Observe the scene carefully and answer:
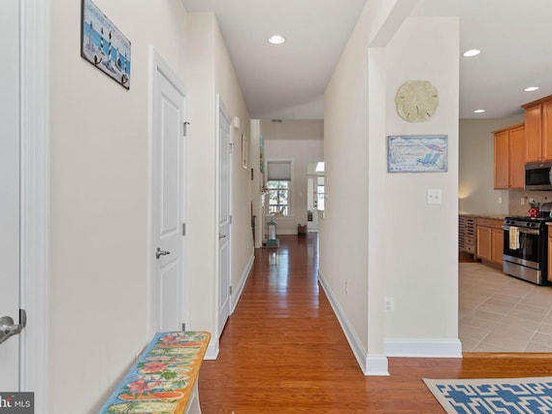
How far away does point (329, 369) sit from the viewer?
2267mm

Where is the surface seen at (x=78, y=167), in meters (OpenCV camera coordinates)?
(-0.73, -0.15, 1.11)

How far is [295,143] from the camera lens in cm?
1023

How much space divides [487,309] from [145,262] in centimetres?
374

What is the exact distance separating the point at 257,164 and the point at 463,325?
529 cm

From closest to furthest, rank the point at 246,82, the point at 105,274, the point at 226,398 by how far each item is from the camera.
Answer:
1. the point at 105,274
2. the point at 226,398
3. the point at 246,82

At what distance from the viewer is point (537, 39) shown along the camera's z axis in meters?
2.94

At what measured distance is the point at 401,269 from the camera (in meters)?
2.51

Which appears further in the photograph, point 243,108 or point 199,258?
point 243,108

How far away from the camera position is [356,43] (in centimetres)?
264

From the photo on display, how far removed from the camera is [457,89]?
8.16 ft

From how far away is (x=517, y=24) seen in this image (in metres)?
2.67

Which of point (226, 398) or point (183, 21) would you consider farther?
point (183, 21)

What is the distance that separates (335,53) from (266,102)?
6.47 feet

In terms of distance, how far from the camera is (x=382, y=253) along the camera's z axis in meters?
2.27

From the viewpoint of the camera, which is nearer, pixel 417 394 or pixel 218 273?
pixel 417 394

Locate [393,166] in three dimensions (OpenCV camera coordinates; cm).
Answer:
(98, -34, 250)

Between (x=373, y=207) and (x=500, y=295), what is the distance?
3.04 m

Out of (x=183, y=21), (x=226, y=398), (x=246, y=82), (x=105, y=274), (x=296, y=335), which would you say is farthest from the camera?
(x=246, y=82)

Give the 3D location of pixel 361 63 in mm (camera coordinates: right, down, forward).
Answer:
(703, -1181, 2460)

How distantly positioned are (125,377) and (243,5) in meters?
2.66

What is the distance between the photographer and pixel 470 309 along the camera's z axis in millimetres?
3451

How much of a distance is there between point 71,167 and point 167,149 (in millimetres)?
998
